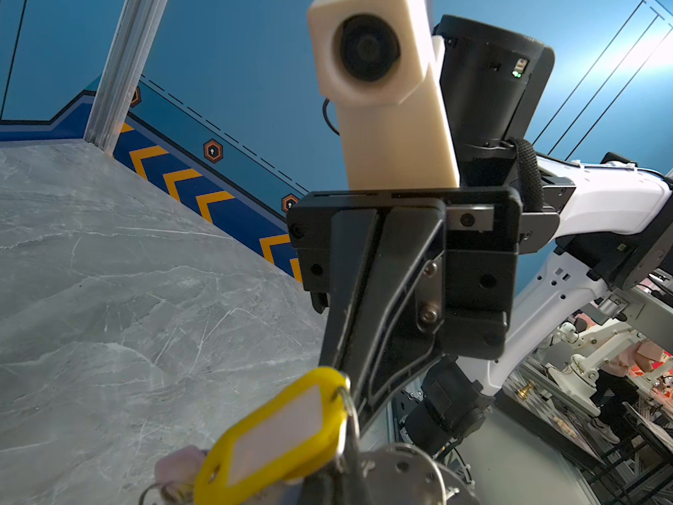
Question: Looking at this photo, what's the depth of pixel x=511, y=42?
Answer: About 17.2 cm

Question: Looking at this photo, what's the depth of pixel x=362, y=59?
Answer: About 11.2 cm

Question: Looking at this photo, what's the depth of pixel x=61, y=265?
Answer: About 40.9 cm

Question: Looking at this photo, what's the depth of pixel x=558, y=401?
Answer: About 116.2 cm

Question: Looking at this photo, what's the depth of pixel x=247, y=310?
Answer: About 55.5 cm

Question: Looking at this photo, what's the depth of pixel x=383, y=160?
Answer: About 15.2 cm

